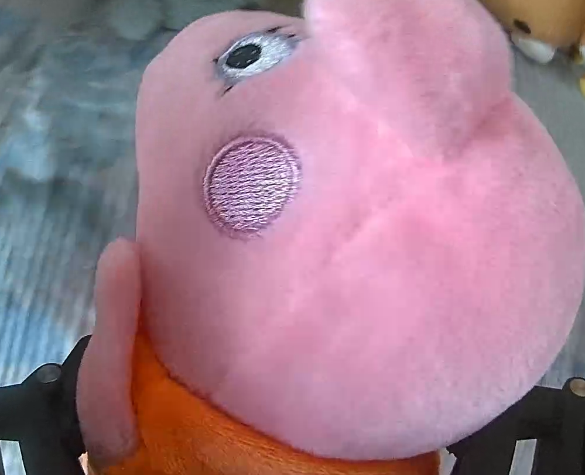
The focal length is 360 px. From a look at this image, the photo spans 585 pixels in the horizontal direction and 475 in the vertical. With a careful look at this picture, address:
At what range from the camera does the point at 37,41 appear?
0.648 ft

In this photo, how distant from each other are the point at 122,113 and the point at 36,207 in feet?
0.253

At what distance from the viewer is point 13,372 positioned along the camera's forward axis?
15.1 cm

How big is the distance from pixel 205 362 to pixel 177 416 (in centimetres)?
1.3

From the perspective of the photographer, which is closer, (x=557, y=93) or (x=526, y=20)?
(x=526, y=20)

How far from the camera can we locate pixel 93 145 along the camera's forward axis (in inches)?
7.19

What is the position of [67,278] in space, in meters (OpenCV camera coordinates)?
(-0.120, 0.025, 0.166)

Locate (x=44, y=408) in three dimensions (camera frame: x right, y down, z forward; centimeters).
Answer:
(-5.4, 4.0, 6.0)

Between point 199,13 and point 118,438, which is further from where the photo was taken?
point 199,13

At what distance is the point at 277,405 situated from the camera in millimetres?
64

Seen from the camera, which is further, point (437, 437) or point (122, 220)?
point (122, 220)

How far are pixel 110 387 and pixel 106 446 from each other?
1.4cm

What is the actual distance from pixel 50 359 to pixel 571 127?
15.25 inches

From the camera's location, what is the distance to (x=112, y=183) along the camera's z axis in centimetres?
17.9

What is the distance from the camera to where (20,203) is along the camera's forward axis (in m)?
0.172

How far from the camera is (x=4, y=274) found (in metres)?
0.162

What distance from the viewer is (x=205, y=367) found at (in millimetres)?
70

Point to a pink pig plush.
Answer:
(352, 223)
